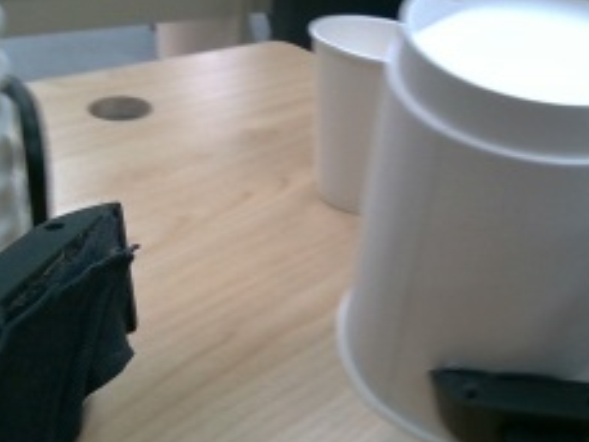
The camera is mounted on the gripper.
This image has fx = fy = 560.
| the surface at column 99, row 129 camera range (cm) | 44.1 |
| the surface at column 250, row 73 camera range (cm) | 57.2 |
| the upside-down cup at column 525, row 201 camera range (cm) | 11.1 |
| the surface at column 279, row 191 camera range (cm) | 38.7 |
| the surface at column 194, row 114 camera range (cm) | 47.7 |
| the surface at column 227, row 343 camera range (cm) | 26.9 |
